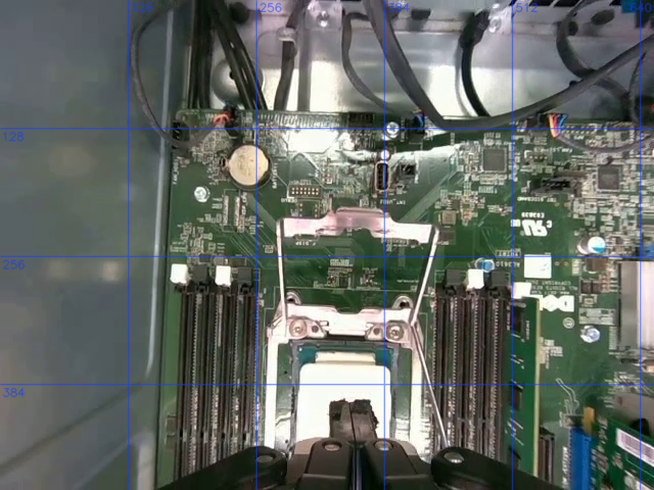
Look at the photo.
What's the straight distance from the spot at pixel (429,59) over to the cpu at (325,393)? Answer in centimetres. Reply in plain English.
Roughly 18.3 cm.
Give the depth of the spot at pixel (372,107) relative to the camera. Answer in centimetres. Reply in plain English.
Roughly 21.7 cm.
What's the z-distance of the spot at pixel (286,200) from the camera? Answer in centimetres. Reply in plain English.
20.3 cm.
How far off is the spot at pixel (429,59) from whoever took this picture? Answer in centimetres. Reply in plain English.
It's about 22.0 cm away.
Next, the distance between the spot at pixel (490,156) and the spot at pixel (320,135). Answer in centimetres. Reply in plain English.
Straight line: 8.6 cm.
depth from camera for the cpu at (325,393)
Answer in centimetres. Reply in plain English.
The cpu at (325,393) sits about 19.0 cm away.
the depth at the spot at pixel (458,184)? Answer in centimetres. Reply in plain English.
That's 20.3 cm.
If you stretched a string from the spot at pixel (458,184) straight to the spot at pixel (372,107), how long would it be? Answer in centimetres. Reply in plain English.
My estimate is 6.2 cm.
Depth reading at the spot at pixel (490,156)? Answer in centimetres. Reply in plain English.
Roughly 20.3 cm from the viewpoint.
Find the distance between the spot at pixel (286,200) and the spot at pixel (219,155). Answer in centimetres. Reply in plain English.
They're about 4.2 cm apart.
